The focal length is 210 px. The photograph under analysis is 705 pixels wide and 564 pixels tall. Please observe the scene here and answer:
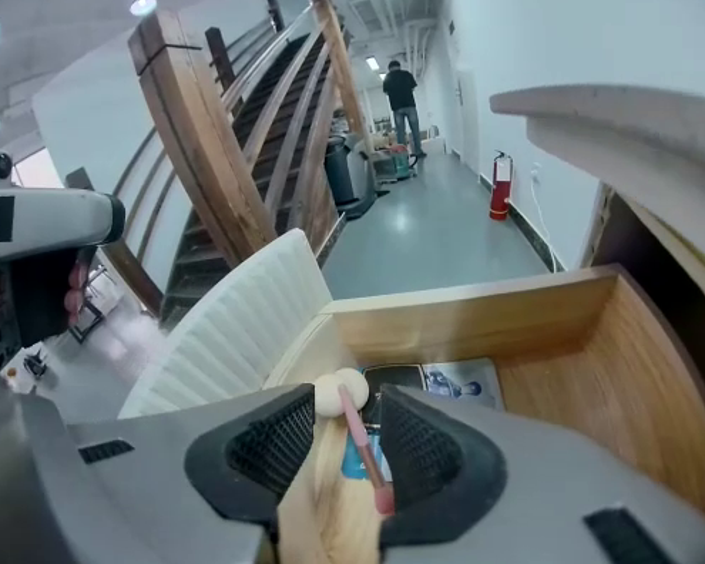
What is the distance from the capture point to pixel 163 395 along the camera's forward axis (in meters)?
0.077

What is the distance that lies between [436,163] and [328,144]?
97.36 inches

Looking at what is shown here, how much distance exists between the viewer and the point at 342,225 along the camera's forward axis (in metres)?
1.881

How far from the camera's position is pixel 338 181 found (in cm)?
176.5

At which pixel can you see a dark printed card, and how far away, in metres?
(433, 379), 0.196 metres

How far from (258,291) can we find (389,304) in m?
0.098

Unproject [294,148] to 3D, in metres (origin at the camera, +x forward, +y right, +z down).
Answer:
(0.968, -0.292, -0.674)

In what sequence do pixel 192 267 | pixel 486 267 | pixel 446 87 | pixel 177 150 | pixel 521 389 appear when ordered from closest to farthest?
pixel 521 389 < pixel 177 150 < pixel 486 267 < pixel 192 267 < pixel 446 87

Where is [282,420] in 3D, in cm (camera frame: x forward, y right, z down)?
(8.1, -2.9, 5.9)

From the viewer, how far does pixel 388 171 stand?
103.77 inches

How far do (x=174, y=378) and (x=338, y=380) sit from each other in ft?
0.395

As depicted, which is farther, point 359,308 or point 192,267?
point 192,267

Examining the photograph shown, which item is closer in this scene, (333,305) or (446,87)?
(333,305)

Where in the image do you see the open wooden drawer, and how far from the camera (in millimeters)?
(483, 318), 162 millimeters

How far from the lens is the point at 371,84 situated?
3.580 m

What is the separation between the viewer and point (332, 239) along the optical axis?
1.668m

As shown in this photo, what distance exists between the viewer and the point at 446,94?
2868 mm

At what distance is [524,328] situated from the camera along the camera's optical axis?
0.538 feet

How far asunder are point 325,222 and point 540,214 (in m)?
1.406
